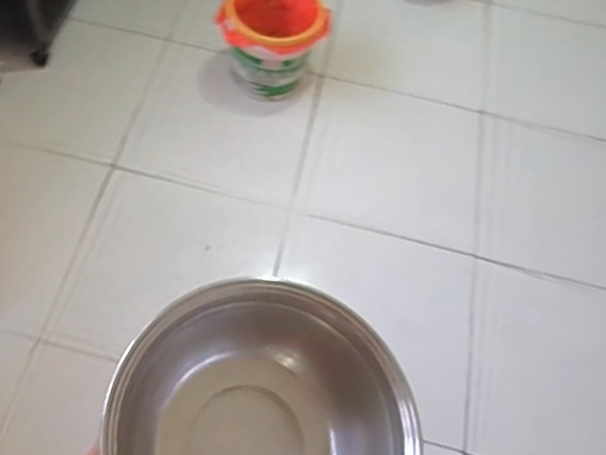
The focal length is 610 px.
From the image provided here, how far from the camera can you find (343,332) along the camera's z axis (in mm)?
486

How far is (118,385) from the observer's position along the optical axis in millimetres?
437

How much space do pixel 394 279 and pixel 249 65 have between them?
66.4cm

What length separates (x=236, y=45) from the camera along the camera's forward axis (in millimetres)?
1531

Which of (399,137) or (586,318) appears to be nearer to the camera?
(586,318)

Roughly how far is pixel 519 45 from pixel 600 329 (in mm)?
901

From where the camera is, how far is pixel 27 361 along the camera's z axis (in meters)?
1.285

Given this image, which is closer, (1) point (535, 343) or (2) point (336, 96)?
(1) point (535, 343)

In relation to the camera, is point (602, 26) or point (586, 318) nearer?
point (586, 318)

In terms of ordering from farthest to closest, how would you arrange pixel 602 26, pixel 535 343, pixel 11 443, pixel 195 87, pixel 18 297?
pixel 602 26 > pixel 195 87 > pixel 535 343 > pixel 18 297 > pixel 11 443

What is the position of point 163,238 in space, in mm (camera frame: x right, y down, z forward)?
(-345, 26, 1462)

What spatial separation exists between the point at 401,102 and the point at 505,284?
59.9 centimetres

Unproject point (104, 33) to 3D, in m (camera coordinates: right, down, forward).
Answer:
(-0.583, -0.566, 1.697)

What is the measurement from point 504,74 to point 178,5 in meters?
1.005

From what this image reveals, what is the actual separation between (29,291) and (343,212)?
31.06 inches

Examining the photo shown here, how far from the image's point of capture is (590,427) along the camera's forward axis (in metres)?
1.454

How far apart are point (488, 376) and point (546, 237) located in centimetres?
40.7

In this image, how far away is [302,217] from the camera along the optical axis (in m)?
1.556

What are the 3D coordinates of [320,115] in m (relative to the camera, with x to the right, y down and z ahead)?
(0.044, -0.314, 1.690)

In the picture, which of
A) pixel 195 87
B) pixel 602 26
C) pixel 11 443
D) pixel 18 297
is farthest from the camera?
pixel 602 26

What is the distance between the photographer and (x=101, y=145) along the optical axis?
1.541 metres

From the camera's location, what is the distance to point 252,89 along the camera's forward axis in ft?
5.519

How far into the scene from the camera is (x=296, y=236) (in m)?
1.538
